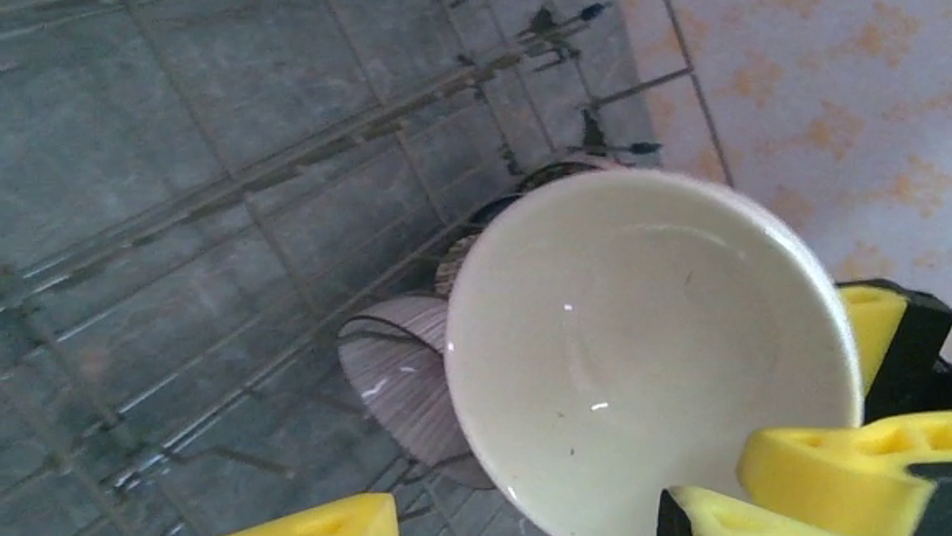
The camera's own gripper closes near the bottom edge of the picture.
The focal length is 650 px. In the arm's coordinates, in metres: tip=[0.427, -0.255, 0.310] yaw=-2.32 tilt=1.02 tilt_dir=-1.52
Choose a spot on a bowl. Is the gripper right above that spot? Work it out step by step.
Bowl: at (644, 320)
Going straight down, the gripper lands at: (44, 457)
Offset right in the picture ~ 0.079 m
Offset up in the picture ~ 0.042 m
Picture right, in the arm's axes = (cos(yaw), sin(yaw)) = (cos(-2.32), sin(-2.32)) = (-0.681, -0.732)
Picture up, in the arm's axes = (-sin(yaw), cos(yaw)) = (0.732, -0.681)
Move = offset right * picture right + offset up * picture up = 0.079 * (-0.681, -0.732) + 0.042 * (0.732, -0.681) = (-0.023, -0.086) m
Goal = tip + move = (0.427, -0.255) + (-0.023, -0.086) = (0.404, -0.341) m
Length of the move = sqrt((-0.023)**2 + (-0.086)**2) = 0.089 m
Lined up (within 0.02 m)? 0.089 >= 0.02, so no
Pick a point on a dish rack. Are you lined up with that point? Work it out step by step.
Dish rack: at (269, 91)
Going straight down, the gripper lands at: (44, 457)
Offset right in the picture ~ 0.085 m
Offset up in the picture ~ 0.208 m
Picture right, in the arm's axes = (cos(yaw), sin(yaw)) = (cos(-2.32), sin(-2.32)) = (-0.681, -0.732)
Picture up, in the arm's axes = (-sin(yaw), cos(yaw)) = (0.732, -0.681)
Move = offset right * picture right + offset up * picture up = 0.085 * (-0.681, -0.732) + 0.208 * (0.732, -0.681) = (0.094, -0.204) m
Goal = tip + move = (0.427, -0.255) + (0.094, -0.204) = (0.521, -0.459) m
Length of the move = sqrt(0.094**2 + (-0.204)**2) = 0.225 m
Lined up (within 0.02 m)? 0.225 >= 0.02, so no
